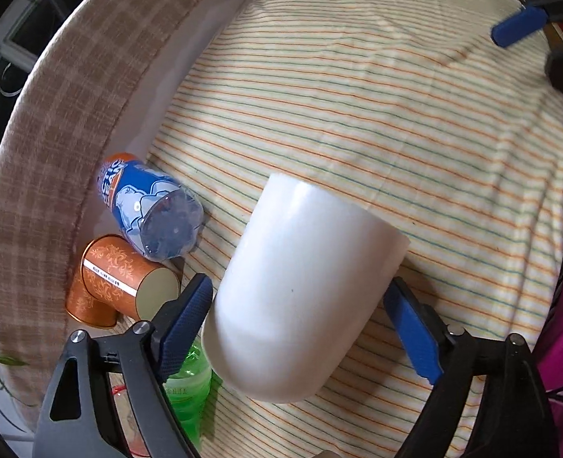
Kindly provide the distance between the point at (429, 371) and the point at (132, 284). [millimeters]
I'd say 188 mm.
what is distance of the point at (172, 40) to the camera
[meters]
Its depth is about 0.221 m.
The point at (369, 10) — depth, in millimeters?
Its depth is about 164 mm.
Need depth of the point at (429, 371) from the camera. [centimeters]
It's about 6.1 cm away.
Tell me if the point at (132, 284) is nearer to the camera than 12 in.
yes
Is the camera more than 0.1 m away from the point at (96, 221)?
yes
